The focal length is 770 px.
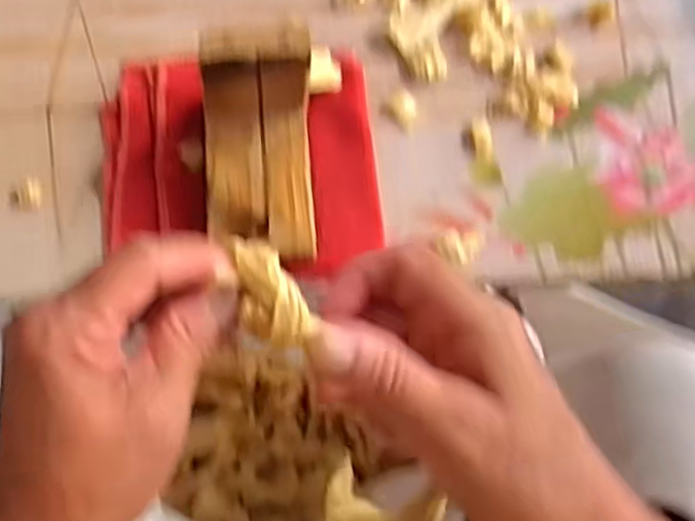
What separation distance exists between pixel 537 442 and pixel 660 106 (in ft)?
1.048

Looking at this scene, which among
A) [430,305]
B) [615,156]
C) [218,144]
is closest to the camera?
[430,305]

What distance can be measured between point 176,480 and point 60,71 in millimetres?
384

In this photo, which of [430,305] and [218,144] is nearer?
[430,305]

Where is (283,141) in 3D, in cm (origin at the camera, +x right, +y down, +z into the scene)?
(-3.8, -7.0, 44.4)

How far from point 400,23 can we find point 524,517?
13.45 inches

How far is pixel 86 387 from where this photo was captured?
24.0 centimetres

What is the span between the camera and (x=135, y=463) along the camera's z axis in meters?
0.246

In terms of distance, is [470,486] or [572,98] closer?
[470,486]

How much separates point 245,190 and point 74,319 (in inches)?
8.02

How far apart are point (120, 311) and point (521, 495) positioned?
0.139 metres

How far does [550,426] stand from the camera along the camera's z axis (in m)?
0.268

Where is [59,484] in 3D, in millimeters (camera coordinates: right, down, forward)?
(-90, 69, 236)

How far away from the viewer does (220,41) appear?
0.395 metres

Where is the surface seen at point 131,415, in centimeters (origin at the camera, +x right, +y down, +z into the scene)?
(-7.0, 4.9, 24.5)

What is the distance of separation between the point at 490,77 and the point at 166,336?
0.315 meters

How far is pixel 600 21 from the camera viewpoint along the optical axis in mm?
526

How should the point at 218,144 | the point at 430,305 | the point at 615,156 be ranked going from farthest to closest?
the point at 615,156 → the point at 218,144 → the point at 430,305

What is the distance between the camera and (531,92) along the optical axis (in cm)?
49.5

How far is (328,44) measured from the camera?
0.497 m

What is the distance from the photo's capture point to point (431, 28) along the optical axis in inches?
19.90

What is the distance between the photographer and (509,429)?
25.9cm

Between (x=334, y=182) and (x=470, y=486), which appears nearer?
(x=470, y=486)
